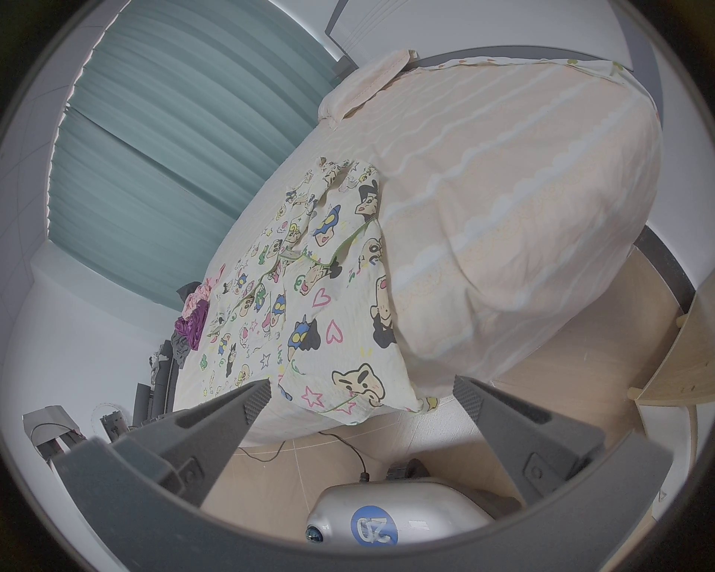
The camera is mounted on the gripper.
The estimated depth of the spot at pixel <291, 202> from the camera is 46.1 cm.
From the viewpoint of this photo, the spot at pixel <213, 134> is 102.4 cm away.
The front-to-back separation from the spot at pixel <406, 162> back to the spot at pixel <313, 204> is 9.6 cm.
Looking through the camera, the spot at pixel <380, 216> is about 21.7 cm away.
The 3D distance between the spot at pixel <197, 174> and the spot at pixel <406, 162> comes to 186.2 cm.
